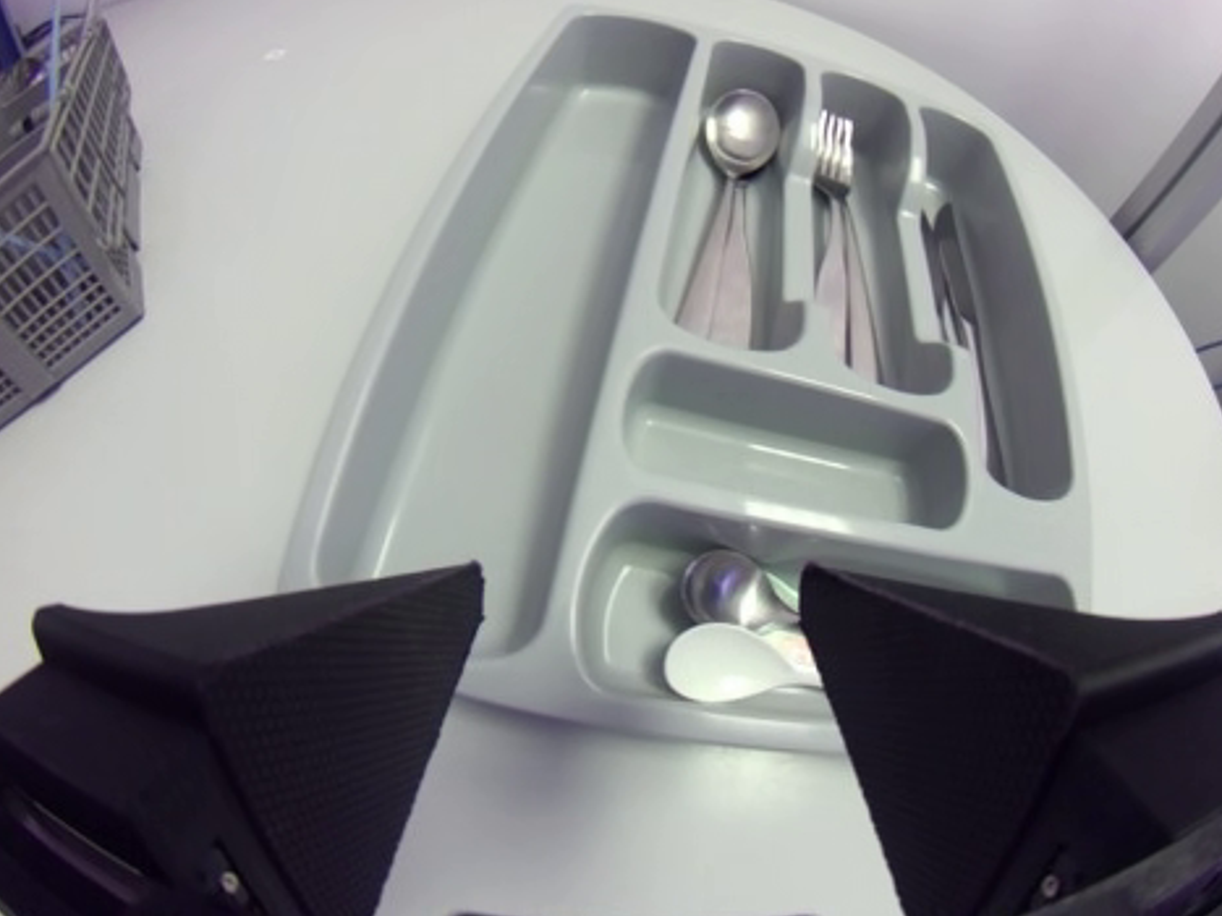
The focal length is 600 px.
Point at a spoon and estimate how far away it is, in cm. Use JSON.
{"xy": [728, 590], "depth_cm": 19.0}
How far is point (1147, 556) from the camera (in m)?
0.24
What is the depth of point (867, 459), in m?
0.22
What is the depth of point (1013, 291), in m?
0.27
